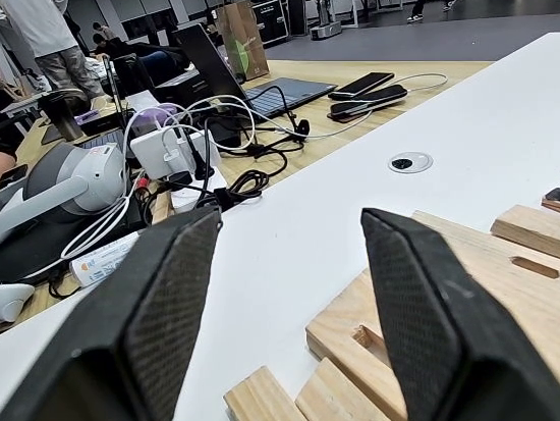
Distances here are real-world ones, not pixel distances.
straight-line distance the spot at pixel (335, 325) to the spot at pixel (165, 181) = 0.383 meters
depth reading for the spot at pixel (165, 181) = 0.513 meters
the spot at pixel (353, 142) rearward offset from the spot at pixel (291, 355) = 0.282 meters
